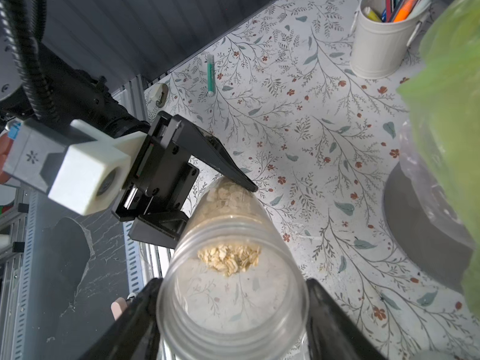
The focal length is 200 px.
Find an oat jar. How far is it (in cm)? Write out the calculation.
Location: (232, 304)
Edges: (173, 256), (307, 310)
Apparent size = sqrt((307 - 173)^2 + (310 - 256)^2) = 144 px
True size ≈ 6.2 cm
Depth = focal length * true size / apparent size = 200 * 6.2 / 144 = 8.6 cm
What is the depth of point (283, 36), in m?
0.53
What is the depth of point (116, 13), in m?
0.53
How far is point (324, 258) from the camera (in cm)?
34.7
